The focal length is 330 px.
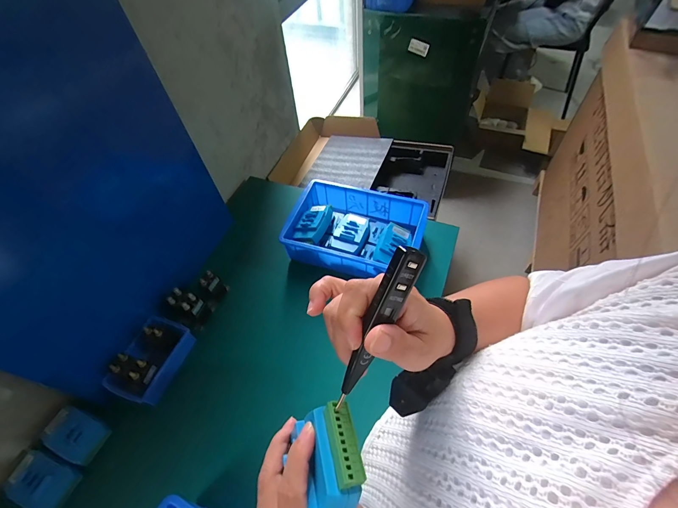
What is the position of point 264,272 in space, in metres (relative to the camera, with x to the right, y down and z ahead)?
(-0.177, 0.043, 0.788)

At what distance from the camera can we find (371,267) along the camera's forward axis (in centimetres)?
70.0

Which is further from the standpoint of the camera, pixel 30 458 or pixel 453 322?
pixel 30 458

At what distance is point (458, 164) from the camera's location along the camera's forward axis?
212.4cm

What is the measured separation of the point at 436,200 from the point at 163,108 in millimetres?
807

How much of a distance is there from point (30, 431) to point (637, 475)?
2.739ft

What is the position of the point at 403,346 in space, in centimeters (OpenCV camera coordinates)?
(3.9, 5.7, 20.4)

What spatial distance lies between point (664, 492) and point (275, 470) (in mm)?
224

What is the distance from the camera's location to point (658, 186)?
37.25 inches

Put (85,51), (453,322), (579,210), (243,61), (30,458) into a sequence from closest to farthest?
(453,322) → (30,458) → (85,51) → (243,61) → (579,210)

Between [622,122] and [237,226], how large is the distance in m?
1.146

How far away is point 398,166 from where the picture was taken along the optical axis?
1.236 metres

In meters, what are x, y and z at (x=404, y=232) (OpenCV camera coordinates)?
(0.146, -0.048, 0.753)

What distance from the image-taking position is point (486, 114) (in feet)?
8.237

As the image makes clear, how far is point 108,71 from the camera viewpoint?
28.41 inches

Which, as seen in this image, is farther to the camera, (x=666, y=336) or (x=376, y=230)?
(x=376, y=230)

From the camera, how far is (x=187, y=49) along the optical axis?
726mm

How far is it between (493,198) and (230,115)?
166.7 centimetres

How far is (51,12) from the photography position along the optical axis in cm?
62.6

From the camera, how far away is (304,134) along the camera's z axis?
4.285 feet

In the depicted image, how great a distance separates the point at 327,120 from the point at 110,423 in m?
1.168

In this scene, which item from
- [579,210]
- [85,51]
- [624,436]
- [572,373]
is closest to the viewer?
[624,436]

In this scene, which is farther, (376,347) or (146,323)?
(146,323)
